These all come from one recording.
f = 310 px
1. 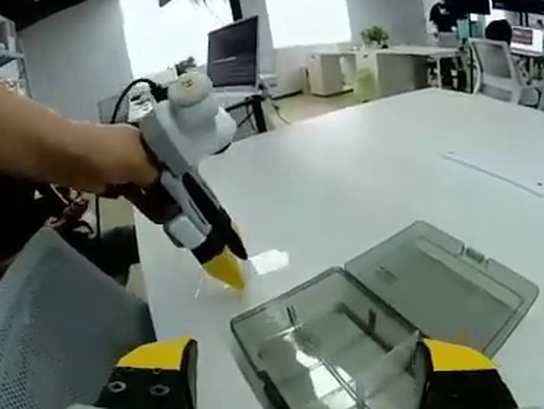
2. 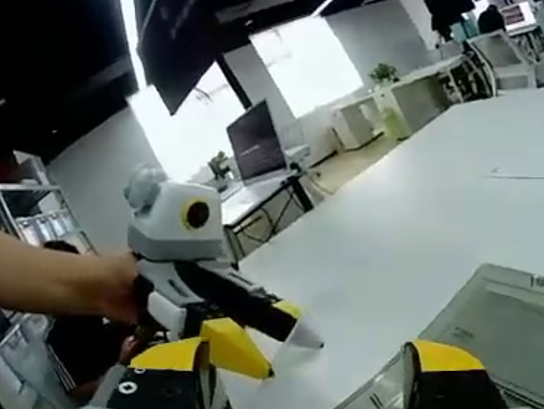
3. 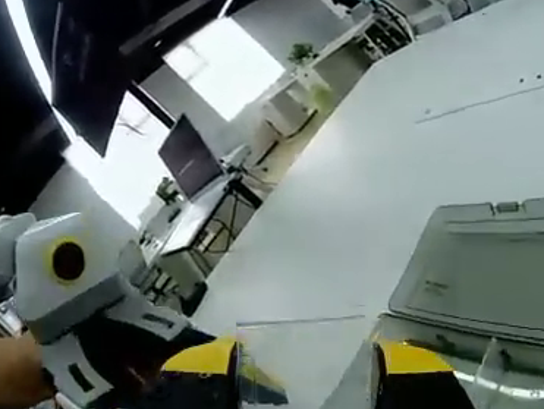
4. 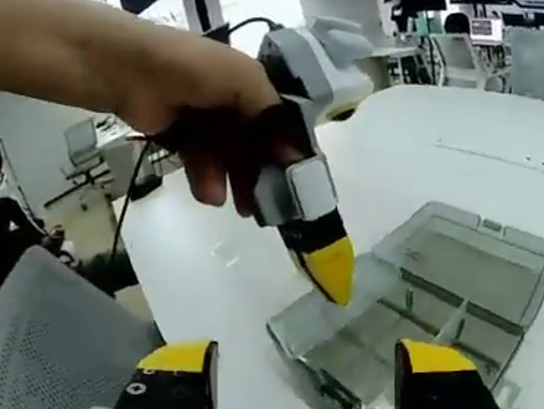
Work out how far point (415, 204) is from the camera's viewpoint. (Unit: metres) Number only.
0.392

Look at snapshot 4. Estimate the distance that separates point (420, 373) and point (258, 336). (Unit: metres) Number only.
0.213

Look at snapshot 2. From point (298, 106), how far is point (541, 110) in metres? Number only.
4.498

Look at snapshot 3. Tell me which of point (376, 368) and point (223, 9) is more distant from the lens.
point (223, 9)

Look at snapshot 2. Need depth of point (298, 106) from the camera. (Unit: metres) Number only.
4.840

